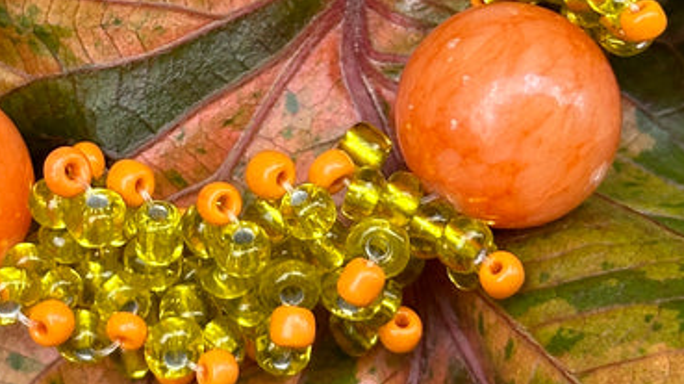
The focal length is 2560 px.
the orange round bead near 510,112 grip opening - 0.6in.
